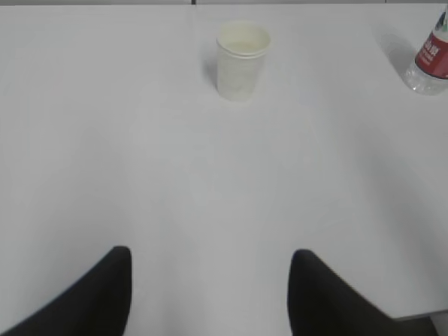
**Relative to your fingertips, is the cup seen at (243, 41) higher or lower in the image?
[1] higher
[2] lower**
1

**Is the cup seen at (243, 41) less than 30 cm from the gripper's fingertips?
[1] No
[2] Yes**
1

